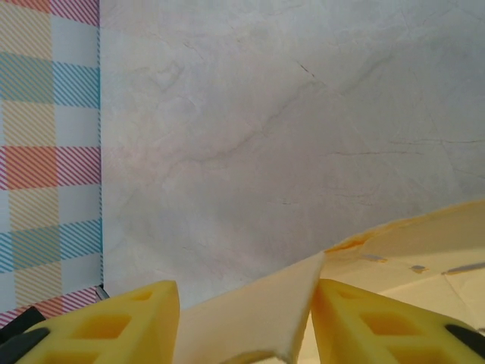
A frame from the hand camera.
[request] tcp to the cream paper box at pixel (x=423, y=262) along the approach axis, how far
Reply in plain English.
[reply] Only counting the approach direction, the cream paper box at pixel (x=423, y=262) is forward of the fingertip plane by 6.9 centimeters.
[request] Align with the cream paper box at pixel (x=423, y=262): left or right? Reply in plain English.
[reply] To line up with the cream paper box at pixel (x=423, y=262), the gripper must shift right.
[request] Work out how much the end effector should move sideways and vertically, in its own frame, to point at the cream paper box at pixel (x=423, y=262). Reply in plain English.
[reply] The alignment correction needed for the cream paper box at pixel (x=423, y=262) in the gripper's own frame is 10.7 centimeters to the right and 4.7 centimeters down.
